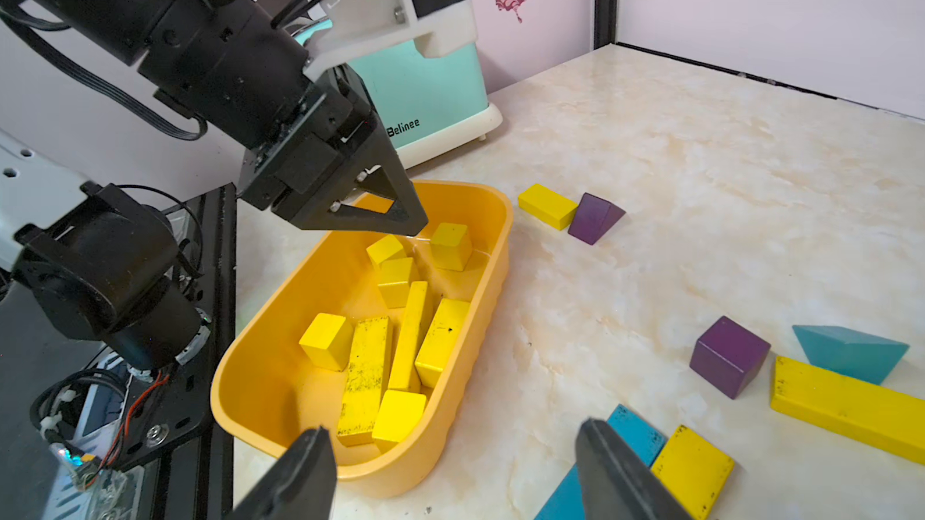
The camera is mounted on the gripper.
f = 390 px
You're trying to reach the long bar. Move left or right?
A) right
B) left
A
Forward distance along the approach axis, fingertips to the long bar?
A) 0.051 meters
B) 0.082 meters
B
